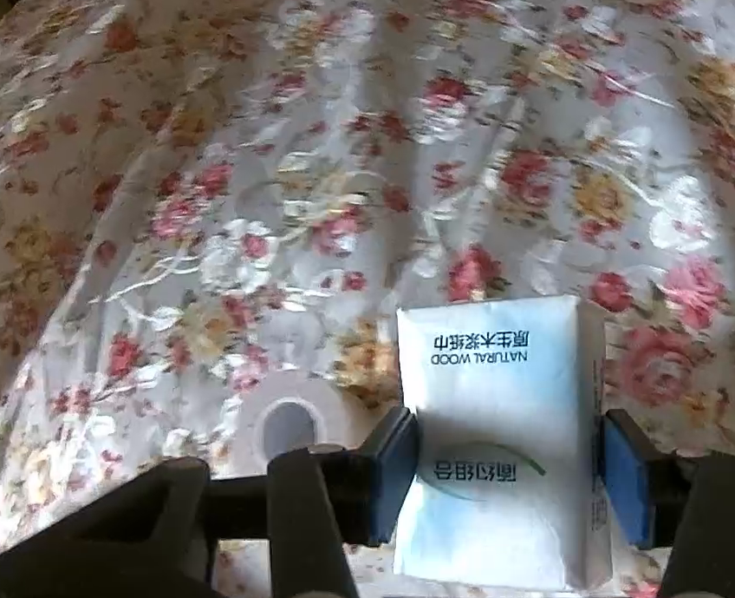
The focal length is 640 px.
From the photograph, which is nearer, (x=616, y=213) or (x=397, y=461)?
(x=397, y=461)

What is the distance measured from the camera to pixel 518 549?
0.427 feet

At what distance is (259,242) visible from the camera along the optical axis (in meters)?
0.30

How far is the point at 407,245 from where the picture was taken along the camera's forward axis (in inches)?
10.48

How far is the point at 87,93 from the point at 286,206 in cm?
17.2

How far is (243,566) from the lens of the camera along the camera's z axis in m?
0.23

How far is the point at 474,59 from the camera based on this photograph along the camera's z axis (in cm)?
31.4

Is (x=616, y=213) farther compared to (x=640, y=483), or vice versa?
(x=616, y=213)

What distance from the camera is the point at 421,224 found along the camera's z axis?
271mm

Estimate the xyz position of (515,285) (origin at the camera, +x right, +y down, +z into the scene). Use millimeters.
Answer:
(54, -5, 233)

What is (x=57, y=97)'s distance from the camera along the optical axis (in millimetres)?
361

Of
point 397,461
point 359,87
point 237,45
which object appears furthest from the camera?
point 237,45

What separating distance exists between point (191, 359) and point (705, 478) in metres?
0.24

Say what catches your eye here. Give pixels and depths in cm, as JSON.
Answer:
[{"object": "white paper roll", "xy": [301, 419], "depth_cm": 22.4}]

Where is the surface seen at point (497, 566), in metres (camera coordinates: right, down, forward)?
(0.026, 0.059, 0.132)

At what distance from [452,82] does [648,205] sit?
0.422ft

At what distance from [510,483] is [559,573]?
2.3cm

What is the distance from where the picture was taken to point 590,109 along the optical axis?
0.27 meters
